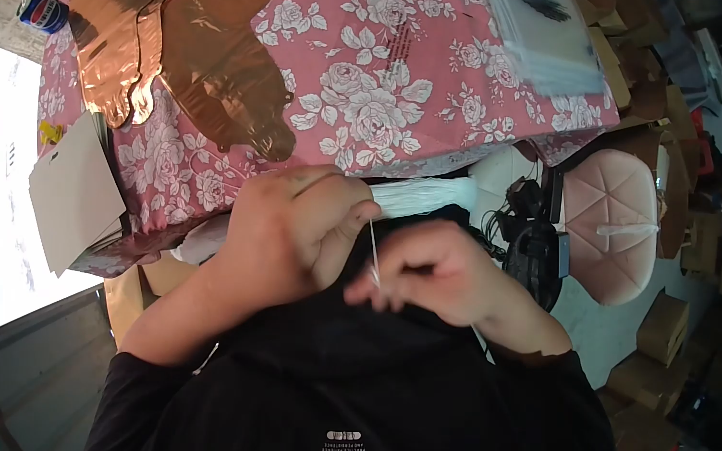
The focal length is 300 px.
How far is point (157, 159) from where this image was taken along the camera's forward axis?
0.922 ft

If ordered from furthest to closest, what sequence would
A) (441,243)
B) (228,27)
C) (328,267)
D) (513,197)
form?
1. (513,197)
2. (228,27)
3. (441,243)
4. (328,267)

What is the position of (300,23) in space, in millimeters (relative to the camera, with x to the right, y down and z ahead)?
(-66, -243, 288)

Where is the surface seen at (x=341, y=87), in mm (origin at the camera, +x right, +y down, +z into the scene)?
(-19, -153, 302)

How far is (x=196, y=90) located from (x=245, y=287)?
0.244 meters

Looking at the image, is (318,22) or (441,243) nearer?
(441,243)

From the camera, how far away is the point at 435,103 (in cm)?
31.4

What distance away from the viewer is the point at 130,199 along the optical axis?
277mm

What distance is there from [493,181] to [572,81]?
0.363m

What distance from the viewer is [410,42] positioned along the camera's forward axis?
30.5 centimetres

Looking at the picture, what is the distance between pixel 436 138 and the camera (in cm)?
31.8

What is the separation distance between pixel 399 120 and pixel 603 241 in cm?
71.3

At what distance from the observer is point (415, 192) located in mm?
500

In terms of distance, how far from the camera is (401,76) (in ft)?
1.011

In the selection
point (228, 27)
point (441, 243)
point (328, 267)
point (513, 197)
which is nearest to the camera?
point (328, 267)

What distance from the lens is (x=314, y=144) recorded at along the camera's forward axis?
1.000 feet

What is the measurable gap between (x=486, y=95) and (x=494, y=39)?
9.7cm

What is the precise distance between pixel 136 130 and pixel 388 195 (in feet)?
1.312

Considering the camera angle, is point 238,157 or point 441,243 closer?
point 441,243

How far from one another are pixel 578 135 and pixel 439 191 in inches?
12.97

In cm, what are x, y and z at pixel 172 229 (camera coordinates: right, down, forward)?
(-30.4, 0.6, 40.8)

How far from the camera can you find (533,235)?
2.394ft

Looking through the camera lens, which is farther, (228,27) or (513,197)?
(513,197)
